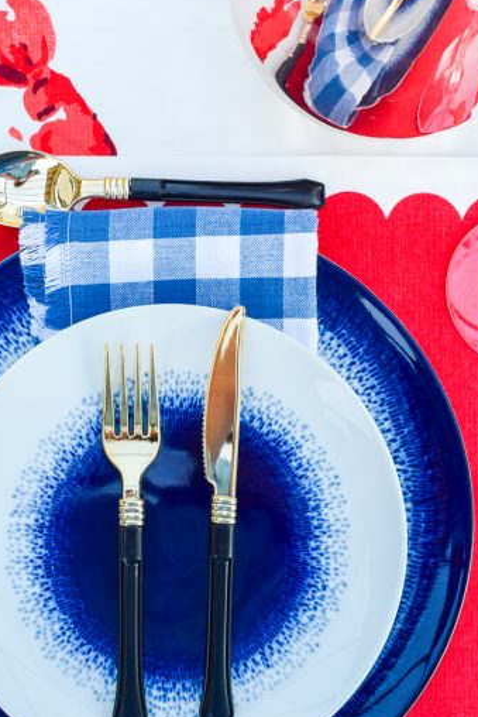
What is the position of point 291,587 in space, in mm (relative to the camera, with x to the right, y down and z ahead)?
(26, 116, 576)

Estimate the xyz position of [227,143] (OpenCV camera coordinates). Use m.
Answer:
(-0.01, -0.12, 0.63)

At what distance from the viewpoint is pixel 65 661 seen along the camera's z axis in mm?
568

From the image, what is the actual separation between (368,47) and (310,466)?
8.4 inches

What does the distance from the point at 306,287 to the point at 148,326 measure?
0.09m

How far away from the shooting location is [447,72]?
1.61ft

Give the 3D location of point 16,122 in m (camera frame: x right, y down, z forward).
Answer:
(-0.13, -0.14, 0.62)

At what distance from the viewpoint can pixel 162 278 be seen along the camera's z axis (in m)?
0.59

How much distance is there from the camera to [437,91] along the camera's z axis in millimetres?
509

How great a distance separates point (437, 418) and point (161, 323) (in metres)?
0.16

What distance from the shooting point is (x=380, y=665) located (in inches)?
23.6

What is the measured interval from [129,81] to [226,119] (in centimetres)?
6

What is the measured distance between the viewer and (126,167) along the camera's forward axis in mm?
628

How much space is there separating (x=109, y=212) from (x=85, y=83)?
0.32 feet

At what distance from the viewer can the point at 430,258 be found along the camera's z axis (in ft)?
2.08

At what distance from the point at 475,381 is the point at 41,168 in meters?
0.27

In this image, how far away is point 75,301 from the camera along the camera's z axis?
583 mm

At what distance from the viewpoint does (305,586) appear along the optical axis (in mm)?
575
